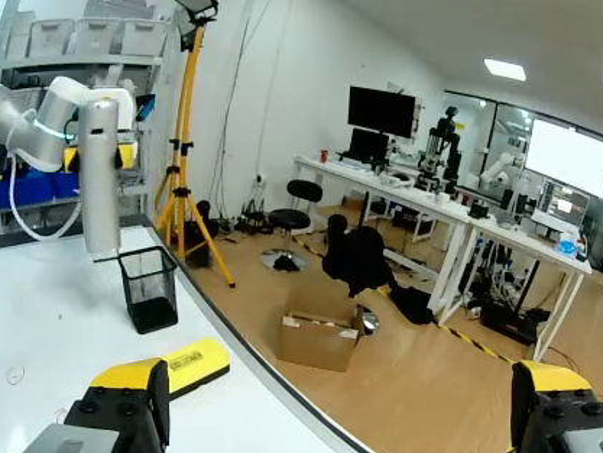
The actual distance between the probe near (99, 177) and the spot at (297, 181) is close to 2.07 m.
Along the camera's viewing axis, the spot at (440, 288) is 1.78 m out.
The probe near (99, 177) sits 0.29 m from the camera.
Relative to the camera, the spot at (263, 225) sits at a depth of 2.90 m.
